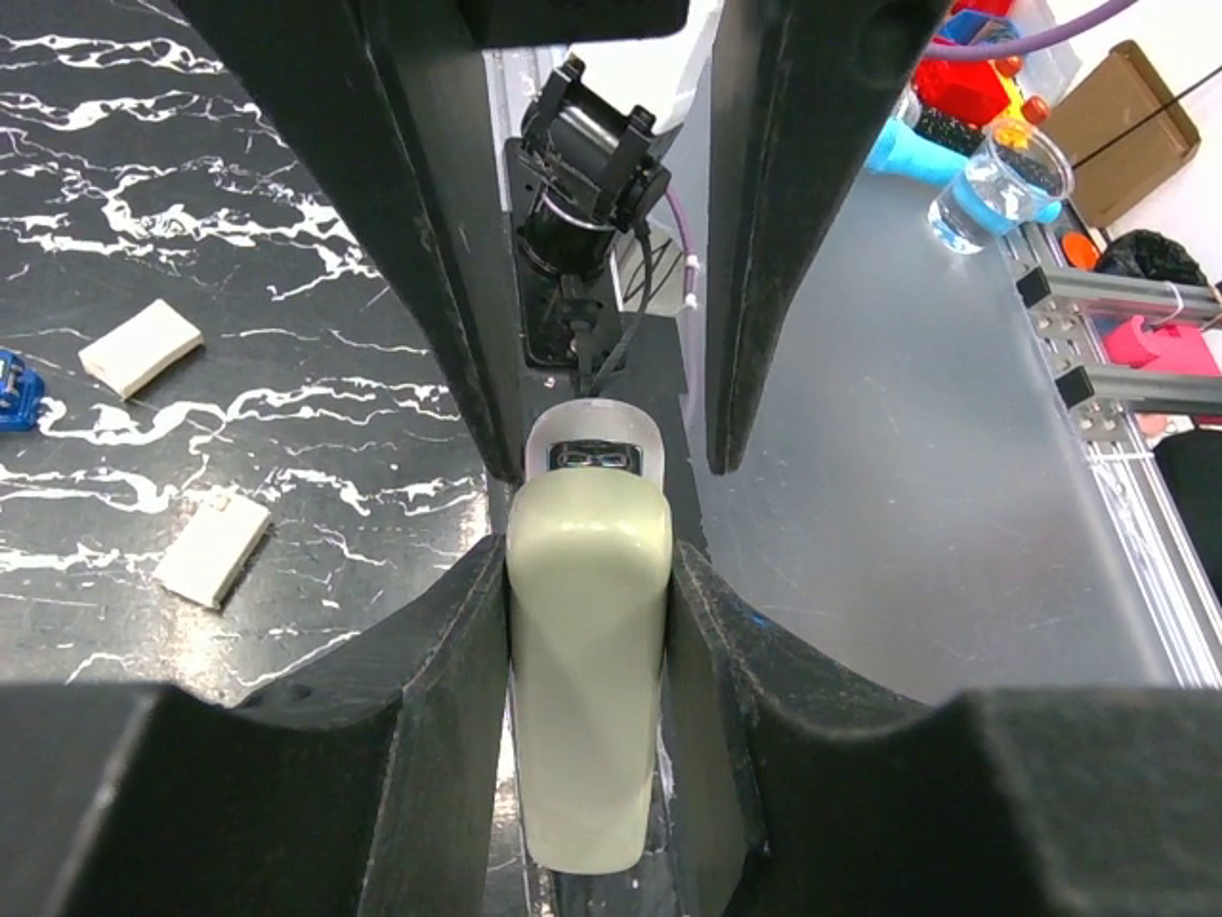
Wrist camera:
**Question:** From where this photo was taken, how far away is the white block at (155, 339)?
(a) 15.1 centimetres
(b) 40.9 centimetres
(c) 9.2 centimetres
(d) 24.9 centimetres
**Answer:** b

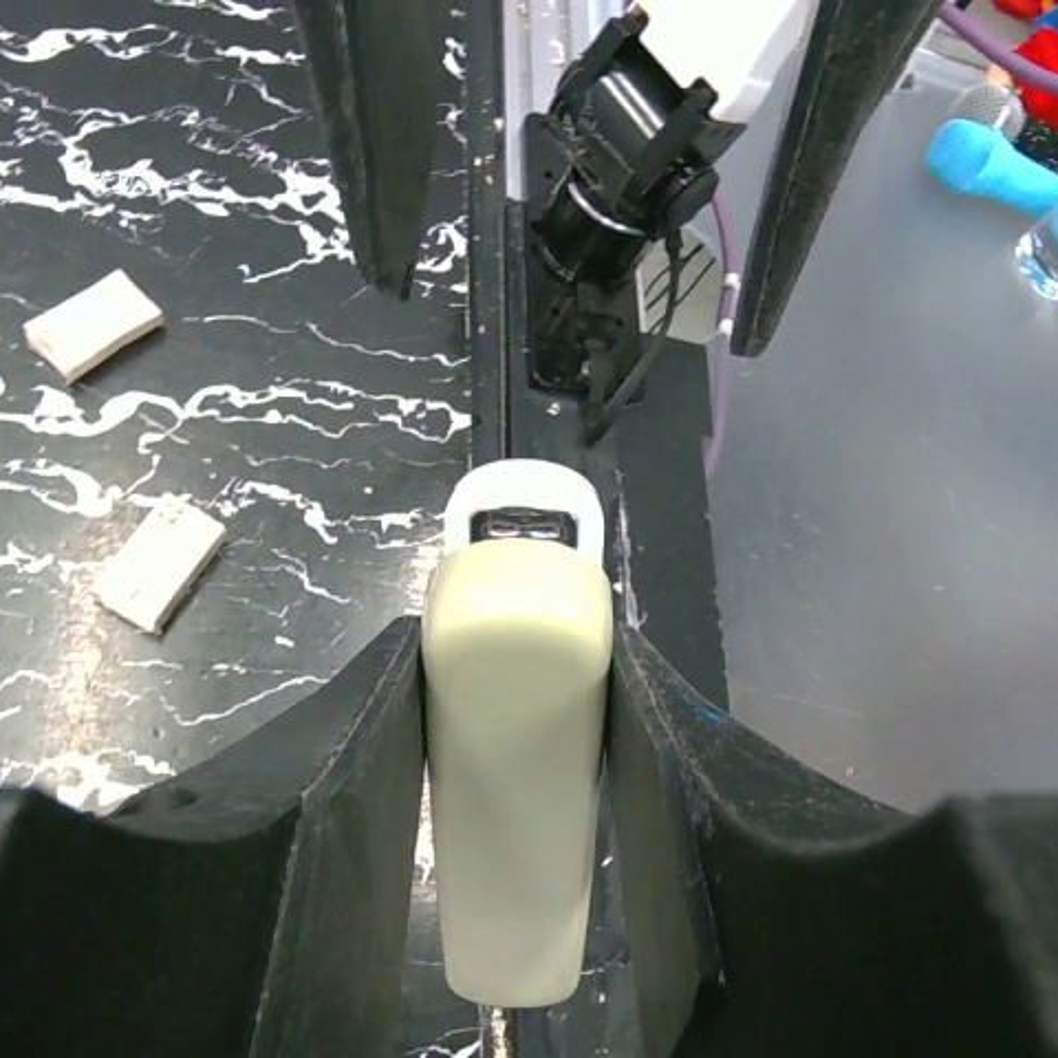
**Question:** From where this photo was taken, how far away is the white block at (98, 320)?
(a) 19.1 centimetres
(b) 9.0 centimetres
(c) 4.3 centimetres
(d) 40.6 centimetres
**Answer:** d

